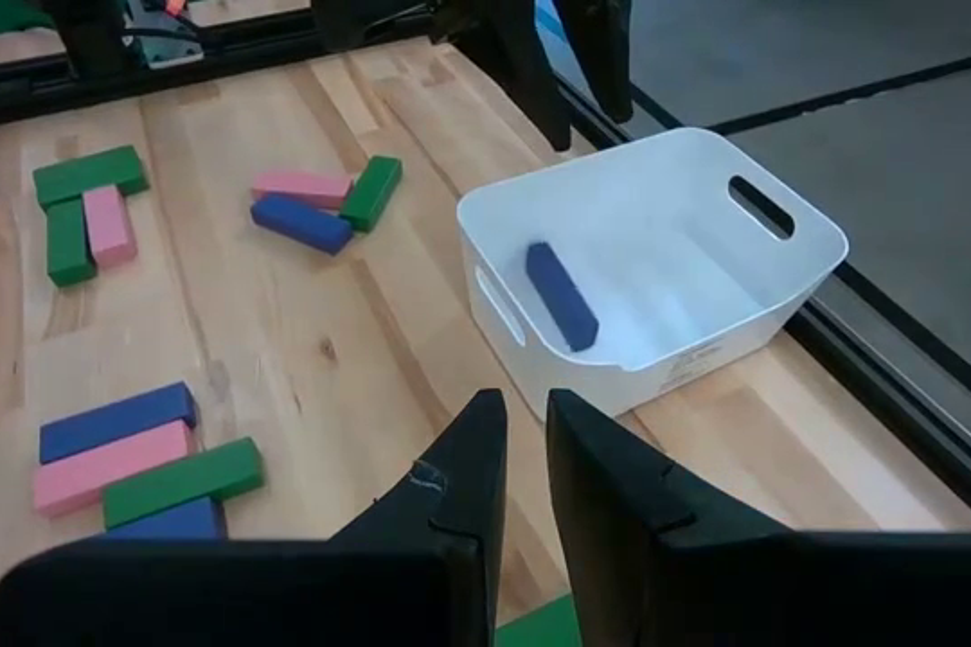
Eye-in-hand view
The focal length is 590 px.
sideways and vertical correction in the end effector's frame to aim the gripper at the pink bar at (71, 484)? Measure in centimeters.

The alignment correction needed for the pink bar at (71, 484) in the gripper's frame is 21.9cm left and 12.6cm down.

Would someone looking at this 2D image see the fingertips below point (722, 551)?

No.

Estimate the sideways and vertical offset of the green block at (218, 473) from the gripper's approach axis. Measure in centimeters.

The sideways and vertical offset from the gripper's axis to the green block at (218, 473) is 14.5cm left and 12.4cm down.

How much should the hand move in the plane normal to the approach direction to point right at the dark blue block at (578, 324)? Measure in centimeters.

Aligning the claw with the dark blue block at (578, 324) in the end effector's frame takes 4.9cm right and 7.3cm down.

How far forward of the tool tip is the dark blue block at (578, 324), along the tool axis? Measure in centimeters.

The dark blue block at (578, 324): 23.8cm.

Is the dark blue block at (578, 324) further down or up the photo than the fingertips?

The dark blue block at (578, 324) is further up in the photo.

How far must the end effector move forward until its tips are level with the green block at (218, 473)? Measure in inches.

Roughly 6.2in.

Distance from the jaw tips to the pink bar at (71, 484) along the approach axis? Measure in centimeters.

15.0cm more.

